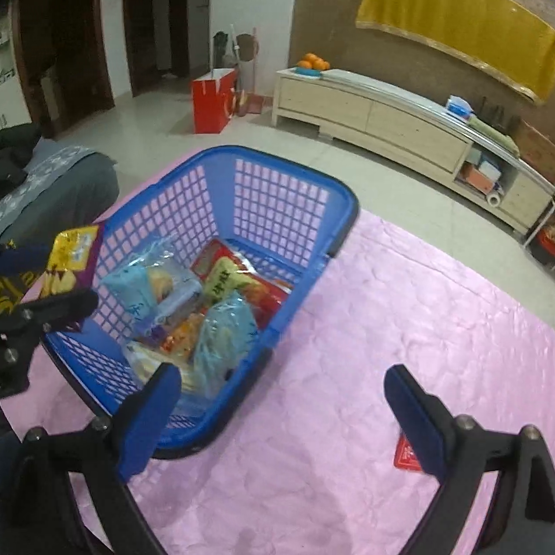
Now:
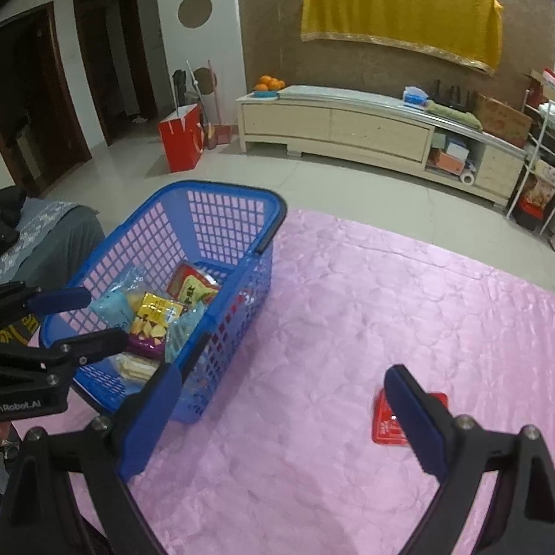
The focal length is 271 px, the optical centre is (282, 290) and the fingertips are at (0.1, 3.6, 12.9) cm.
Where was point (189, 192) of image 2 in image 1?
[238, 160]
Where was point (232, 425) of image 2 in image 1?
[253, 433]
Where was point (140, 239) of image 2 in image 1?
[171, 205]
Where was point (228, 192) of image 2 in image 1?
[286, 170]
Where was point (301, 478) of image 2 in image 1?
[319, 494]
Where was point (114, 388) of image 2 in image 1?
[122, 383]
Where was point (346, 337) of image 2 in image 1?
[383, 354]
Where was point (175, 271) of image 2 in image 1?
[204, 247]
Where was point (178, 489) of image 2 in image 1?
[184, 497]
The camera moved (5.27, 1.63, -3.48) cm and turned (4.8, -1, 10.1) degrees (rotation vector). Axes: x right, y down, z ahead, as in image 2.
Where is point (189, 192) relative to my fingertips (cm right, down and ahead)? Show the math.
Match in image 1: (238, 160)
Lens distortion: too large to triangulate
Estimated depth ≈ 30.5 cm
Right of the camera ≈ -11.5 cm
Down from the camera ≈ -12.2 cm
From the fingertips = (right, down, depth) − fingertips = (-11.5, -12.2, 30.5) − (0.1, 3.6, 12.9) = (-11.6, -15.8, 17.6) cm
Between the fingers? no
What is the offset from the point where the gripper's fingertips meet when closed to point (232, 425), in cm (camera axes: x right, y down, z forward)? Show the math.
Match in image 1: (253, 433)
Lens distortion: too large to triangulate
Estimated depth ≈ 24.6 cm
Right of the camera ≈ -5.0 cm
Down from the camera ≈ 13.5 cm
From the fingertips = (right, down, depth) − fingertips = (-5.0, 13.5, 24.6) − (0.1, 3.6, 12.9) = (-5.1, 9.9, 11.7) cm
Between the fingers? no
